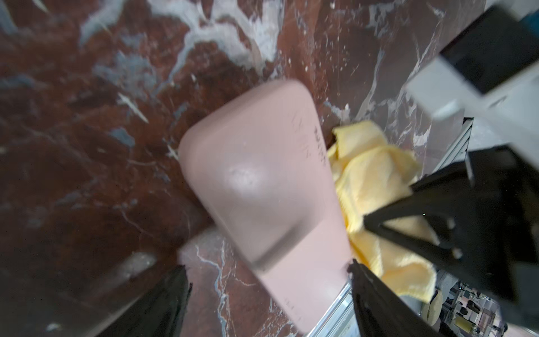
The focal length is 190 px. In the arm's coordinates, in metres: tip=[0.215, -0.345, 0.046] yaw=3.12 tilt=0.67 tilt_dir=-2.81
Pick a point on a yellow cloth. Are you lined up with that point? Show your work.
Yellow cloth: at (375, 170)
Spot straight below the gripper: (238, 240)
Offset right in the image ≈ 0.110 m
Offset up in the image ≈ 0.031 m
Image right, in the arm's axes = (cos(yaw), sin(yaw)) = (cos(3.12), sin(3.12)) = (-1.000, 0.022)
Image up, in the arm's axes = (-sin(yaw), cos(yaw)) = (-0.022, -1.000)
Move = offset right * image right + offset up * image up = 0.110 * (-1.000, 0.022) + 0.031 * (-0.022, -1.000) = (-0.111, -0.029) m
Goal = tip + move = (0.215, -0.345) + (-0.111, -0.029) = (0.104, -0.374) m
Length of the move = sqrt((-0.111)^2 + (-0.029)^2) = 0.115 m
Lined up (within 0.02 m)? 0.115 >= 0.02, so no
